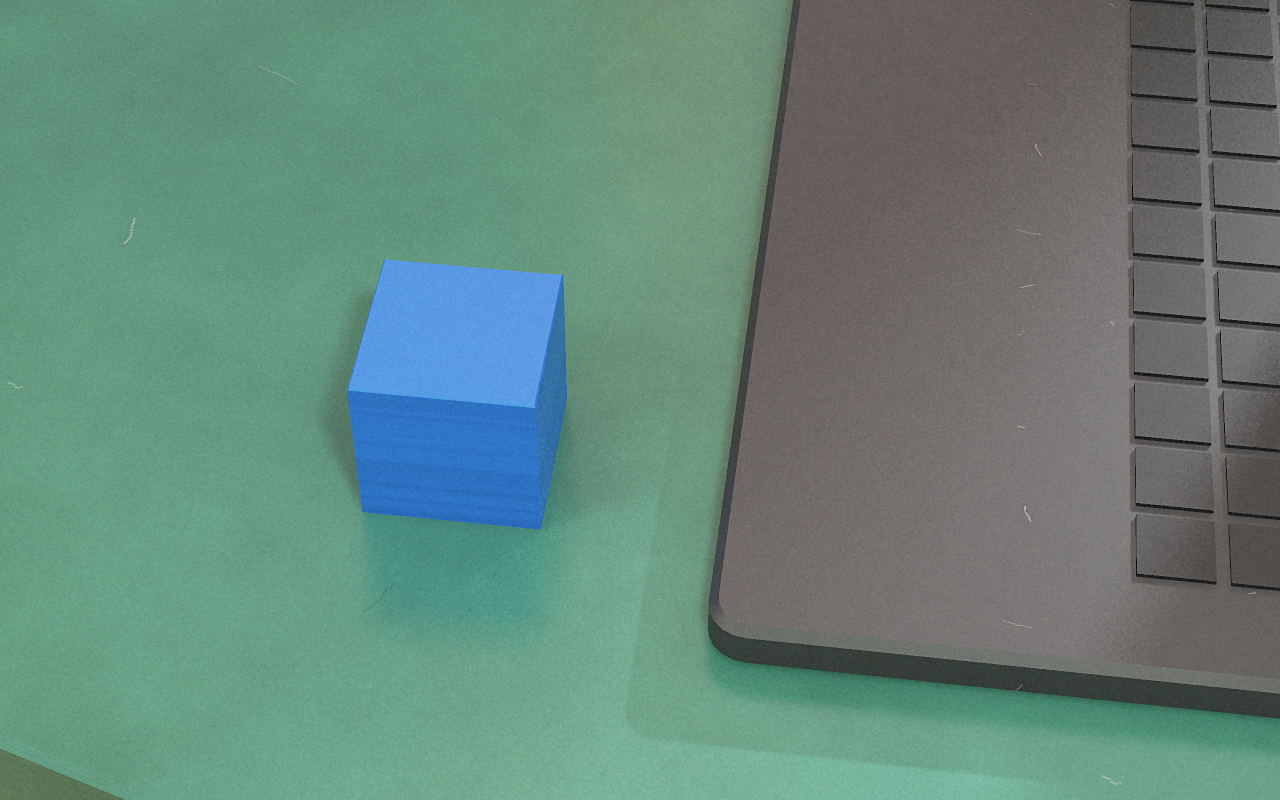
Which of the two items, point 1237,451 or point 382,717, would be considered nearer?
point 382,717

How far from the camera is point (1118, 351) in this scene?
541mm

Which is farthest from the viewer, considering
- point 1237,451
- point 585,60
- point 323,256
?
point 585,60

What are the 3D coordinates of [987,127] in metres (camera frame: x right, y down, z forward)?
(0.084, -0.066, 0.593)

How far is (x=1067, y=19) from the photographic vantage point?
2.038 feet

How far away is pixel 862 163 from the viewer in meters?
0.584

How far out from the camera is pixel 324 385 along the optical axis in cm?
55.1

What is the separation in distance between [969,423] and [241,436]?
0.159 meters

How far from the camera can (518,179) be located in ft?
1.961

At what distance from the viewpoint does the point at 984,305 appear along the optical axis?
0.551m

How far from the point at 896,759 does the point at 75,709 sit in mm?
164

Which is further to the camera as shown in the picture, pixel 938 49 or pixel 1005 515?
pixel 938 49

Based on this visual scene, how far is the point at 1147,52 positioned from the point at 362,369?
9.03 inches

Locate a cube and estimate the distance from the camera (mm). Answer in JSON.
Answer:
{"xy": [459, 393], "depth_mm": 496}

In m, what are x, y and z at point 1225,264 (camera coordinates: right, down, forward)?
(0.134, -0.031, 0.560)

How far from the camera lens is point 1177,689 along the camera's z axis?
48.4cm

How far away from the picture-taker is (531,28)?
2.092ft

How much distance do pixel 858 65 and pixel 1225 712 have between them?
0.654 ft
